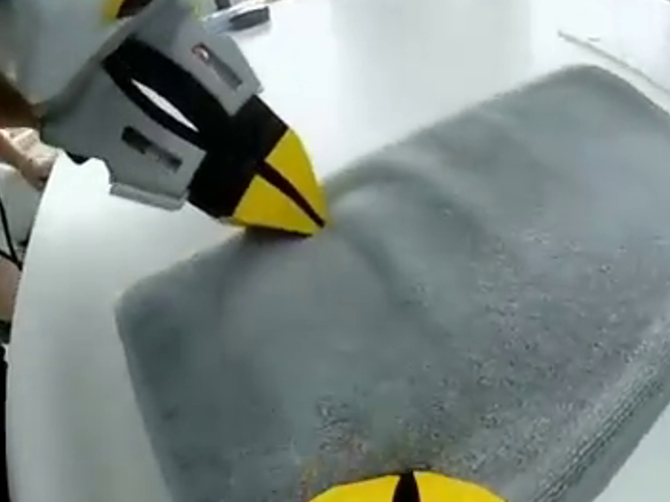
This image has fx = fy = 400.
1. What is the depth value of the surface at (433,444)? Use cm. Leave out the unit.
11.5
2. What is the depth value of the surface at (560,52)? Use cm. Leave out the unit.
31.8
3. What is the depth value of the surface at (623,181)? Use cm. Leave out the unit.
17.2
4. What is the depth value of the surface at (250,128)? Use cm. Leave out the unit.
16.0
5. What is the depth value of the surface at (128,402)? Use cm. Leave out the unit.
16.0
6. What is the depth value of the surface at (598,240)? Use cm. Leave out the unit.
15.0
